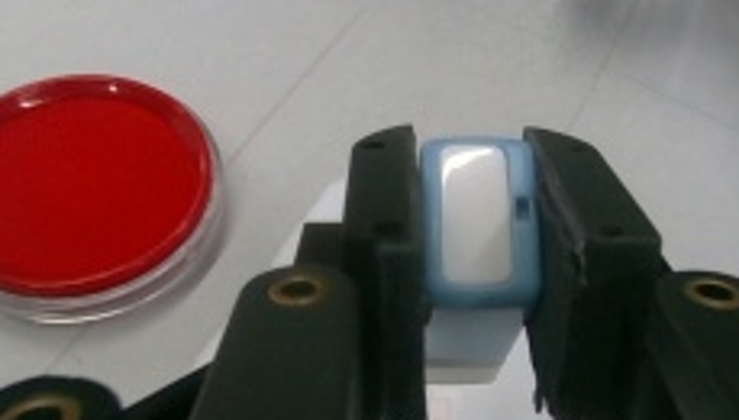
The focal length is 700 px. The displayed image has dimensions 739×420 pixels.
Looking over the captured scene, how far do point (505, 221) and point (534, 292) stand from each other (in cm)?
1.1

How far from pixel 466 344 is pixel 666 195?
161 millimetres

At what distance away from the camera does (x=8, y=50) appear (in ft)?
0.81

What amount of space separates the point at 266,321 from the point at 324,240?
2.3cm

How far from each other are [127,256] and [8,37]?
10.9cm

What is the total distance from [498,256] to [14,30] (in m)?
0.22

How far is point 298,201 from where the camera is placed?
0.22 metres

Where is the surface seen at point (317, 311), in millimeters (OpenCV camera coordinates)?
(-5, 11, 76)

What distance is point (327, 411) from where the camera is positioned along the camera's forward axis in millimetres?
61

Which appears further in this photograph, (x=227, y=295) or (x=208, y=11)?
(x=208, y=11)

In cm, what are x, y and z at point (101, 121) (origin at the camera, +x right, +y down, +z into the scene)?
(-8.0, -2.6, 21.9)

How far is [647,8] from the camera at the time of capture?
0.964 ft

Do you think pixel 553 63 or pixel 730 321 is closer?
pixel 730 321

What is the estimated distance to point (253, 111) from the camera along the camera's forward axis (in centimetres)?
24.3

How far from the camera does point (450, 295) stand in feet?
0.32

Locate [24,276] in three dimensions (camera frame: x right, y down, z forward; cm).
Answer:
(-8.9, 1.7, 18.7)

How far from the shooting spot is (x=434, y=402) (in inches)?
7.48

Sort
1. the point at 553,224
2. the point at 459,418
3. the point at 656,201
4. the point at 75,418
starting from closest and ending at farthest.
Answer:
the point at 75,418 < the point at 553,224 < the point at 459,418 < the point at 656,201

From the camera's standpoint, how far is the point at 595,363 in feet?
0.28

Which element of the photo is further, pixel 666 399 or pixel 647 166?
pixel 647 166

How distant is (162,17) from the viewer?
0.26 meters

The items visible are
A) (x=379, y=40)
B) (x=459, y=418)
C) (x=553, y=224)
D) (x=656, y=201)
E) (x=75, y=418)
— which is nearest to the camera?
(x=75, y=418)

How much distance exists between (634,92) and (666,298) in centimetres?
20.9
